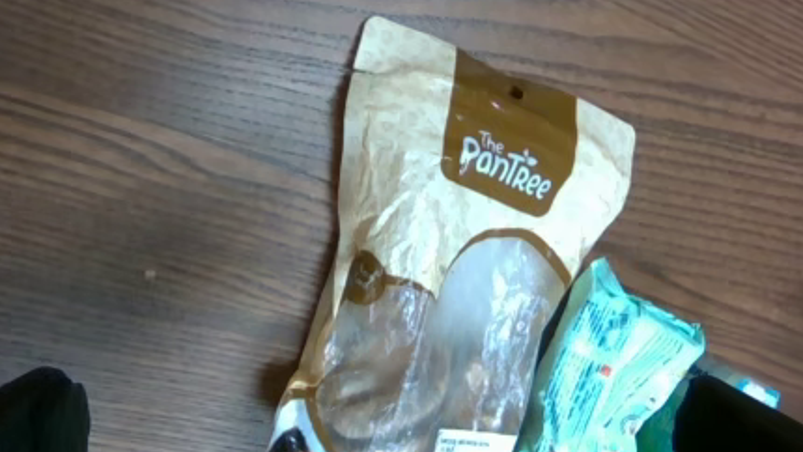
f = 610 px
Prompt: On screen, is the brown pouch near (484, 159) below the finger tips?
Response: No.

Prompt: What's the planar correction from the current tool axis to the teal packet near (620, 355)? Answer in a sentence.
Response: You'd move 12.2 centimeters to the right and 13.2 centimeters down.

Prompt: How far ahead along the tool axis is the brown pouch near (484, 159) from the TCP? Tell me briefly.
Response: About 17.1 centimeters, forward only.

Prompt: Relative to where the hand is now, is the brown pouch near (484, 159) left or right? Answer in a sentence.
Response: For the brown pouch near (484, 159), it's right.

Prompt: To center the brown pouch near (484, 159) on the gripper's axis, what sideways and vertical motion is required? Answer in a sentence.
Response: The sideways and vertical offset from the gripper's axis to the brown pouch near (484, 159) is 4.9 centimeters to the right and 3.2 centimeters down.

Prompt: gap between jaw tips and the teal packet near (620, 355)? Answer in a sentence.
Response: The gap is 24.0 centimeters.

